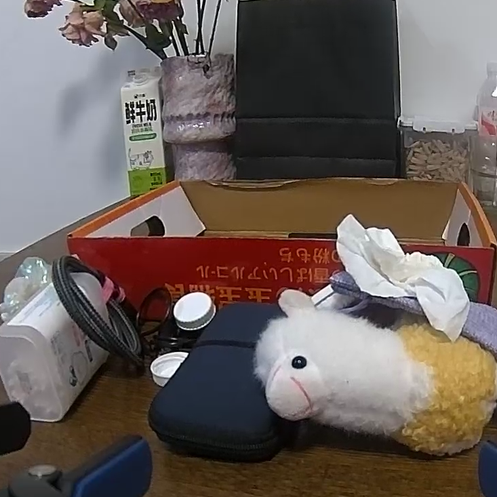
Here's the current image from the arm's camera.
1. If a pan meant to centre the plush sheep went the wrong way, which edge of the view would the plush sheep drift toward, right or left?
right
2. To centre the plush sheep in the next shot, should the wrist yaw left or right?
right
